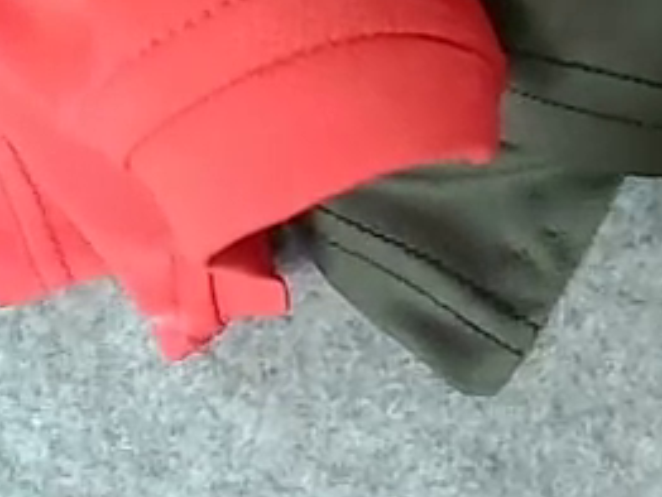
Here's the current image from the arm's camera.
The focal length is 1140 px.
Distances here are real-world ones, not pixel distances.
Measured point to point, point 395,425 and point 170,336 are 49 millimeters apart.
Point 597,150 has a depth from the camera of 178 millimeters.
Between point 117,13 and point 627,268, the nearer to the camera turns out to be point 117,13.
